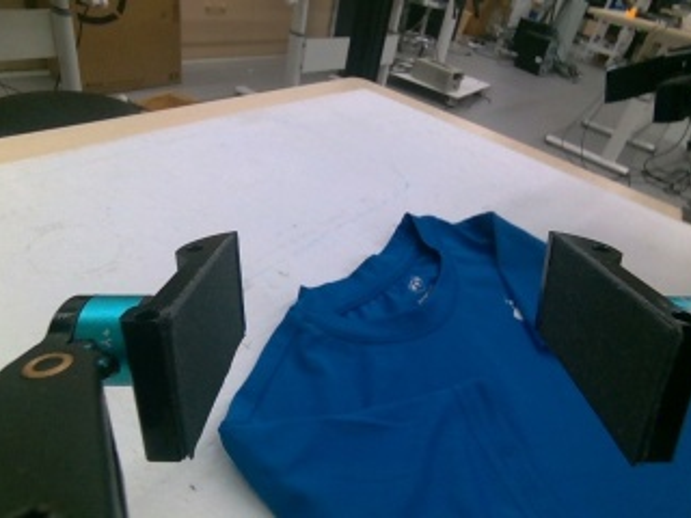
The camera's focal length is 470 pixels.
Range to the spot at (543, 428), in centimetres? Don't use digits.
Twenty-three centimetres
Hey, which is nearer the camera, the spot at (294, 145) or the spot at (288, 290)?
The spot at (288, 290)
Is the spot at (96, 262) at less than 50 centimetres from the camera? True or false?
True
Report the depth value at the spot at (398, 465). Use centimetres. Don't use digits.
Twenty centimetres
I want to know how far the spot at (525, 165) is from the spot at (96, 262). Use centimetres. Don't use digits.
Forty-five centimetres
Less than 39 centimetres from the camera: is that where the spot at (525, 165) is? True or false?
False
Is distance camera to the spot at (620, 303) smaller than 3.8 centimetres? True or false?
False
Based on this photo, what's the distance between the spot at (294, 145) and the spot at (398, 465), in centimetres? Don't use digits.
Thirty-three centimetres
